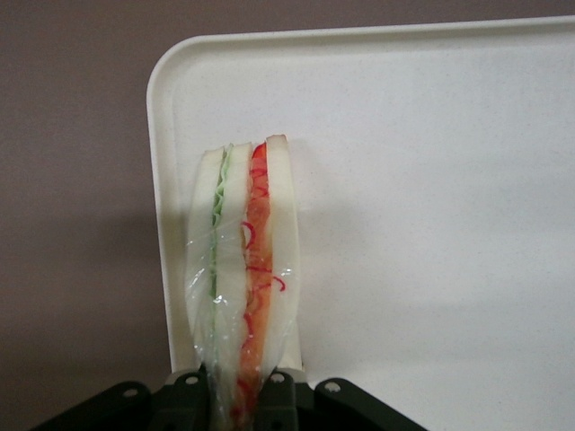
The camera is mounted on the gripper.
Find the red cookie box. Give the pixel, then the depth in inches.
I can't find the red cookie box in this picture.
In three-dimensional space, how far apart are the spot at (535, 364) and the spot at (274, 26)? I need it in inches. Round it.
10 in
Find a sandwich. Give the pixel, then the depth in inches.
(243, 269), 6 in
